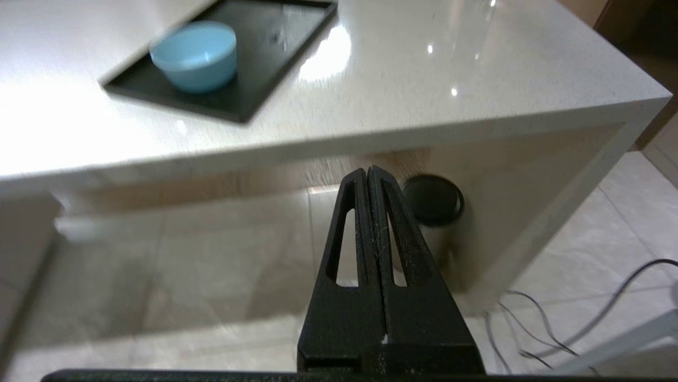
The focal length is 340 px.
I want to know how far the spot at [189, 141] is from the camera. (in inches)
About 17.2 inches.
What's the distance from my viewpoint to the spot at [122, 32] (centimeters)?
Looks like 62.8 centimeters.
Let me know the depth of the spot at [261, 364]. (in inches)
About 40.9 inches from the camera.
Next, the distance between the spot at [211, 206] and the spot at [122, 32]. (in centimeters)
The distance is about 89.9 centimeters.
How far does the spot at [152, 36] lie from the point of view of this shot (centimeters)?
The depth is 61.5 centimeters.
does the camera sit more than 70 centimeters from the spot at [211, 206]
Yes.
